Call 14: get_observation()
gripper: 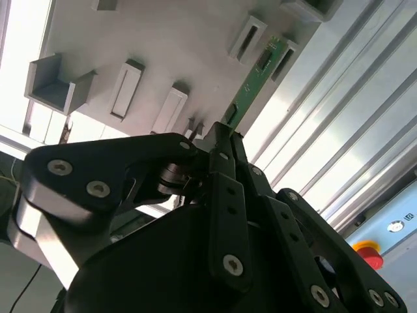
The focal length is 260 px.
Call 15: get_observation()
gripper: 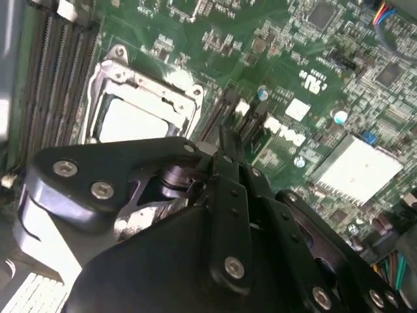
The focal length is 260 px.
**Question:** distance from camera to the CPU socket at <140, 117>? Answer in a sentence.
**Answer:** The camera's distance to the CPU socket at <140, 117> comes out to 18.1 cm.

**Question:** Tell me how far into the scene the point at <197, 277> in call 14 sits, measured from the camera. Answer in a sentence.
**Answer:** Relative to the camera, the point at <197, 277> in call 14 sits at a depth of 6.6 cm.

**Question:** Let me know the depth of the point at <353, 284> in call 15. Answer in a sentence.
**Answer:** From where the picture was taken, the point at <353, 284> in call 15 is about 8.5 cm away.

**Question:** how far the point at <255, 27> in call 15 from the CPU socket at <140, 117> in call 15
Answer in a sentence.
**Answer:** The distance from the point at <255, 27> in call 15 to the CPU socket at <140, 117> in call 15 is 9.5 cm.

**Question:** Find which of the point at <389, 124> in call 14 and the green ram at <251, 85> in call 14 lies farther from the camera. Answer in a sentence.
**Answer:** Given the point at <389, 124> in call 14 and the green ram at <251, 85> in call 14, the farther one from the lens is the point at <389, 124> in call 14.

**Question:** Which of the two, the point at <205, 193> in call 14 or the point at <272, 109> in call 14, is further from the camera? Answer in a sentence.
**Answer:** Of the point at <205, 193> in call 14 and the point at <272, 109> in call 14, the one with the larger depth is the point at <272, 109> in call 14.

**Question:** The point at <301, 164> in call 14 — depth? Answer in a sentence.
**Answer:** The depth at the point at <301, 164> in call 14 is 29.8 cm.

